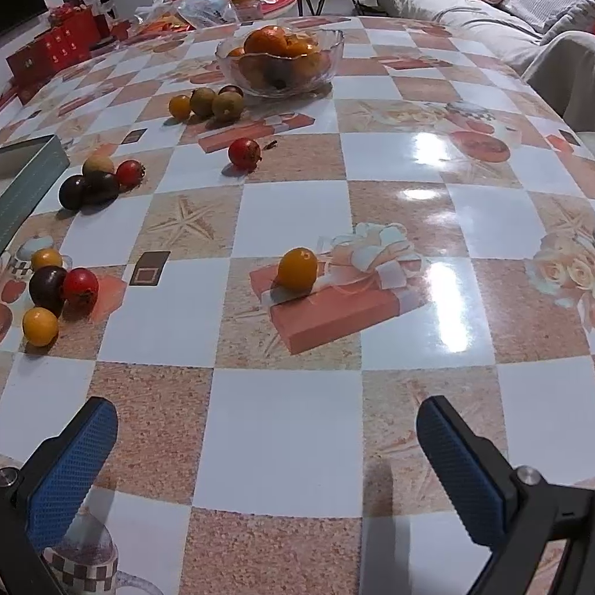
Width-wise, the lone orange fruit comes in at 18 mm.
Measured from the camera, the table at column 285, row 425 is 142 mm away.
